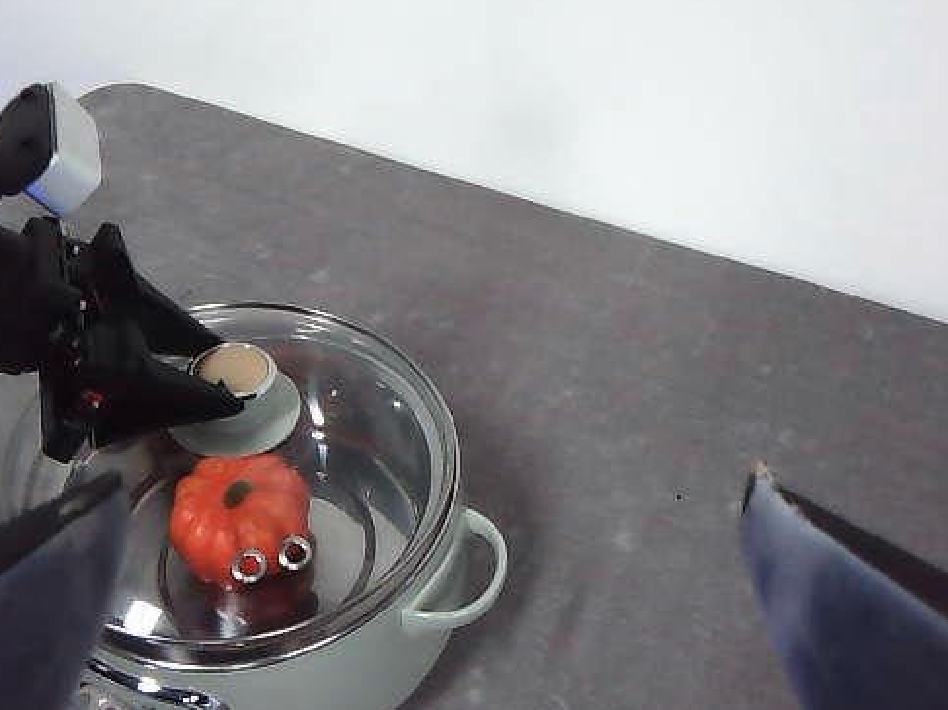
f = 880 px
Please report the distance between the fingertips and the pot near [328, 701].
[a] 35.3 centimetres
[b] 68.4 centimetres
[a]
What is the fingertip distance to the orange pumpkin near [240, 513]?
[a] 77.8 centimetres
[b] 38.8 centimetres
[c] 54.9 centimetres
[d] 27.4 centimetres
[b]
What lateral correction lines the TCP up with the lid near [375, 426]?
[a] right by 4.0 centimetres
[b] left by 4.0 centimetres
[b]
Determine the axial distance between the fingertips and the lid near [375, 426].
[a] 19.8 centimetres
[b] 79.1 centimetres
[c] 39.6 centimetres
[c]
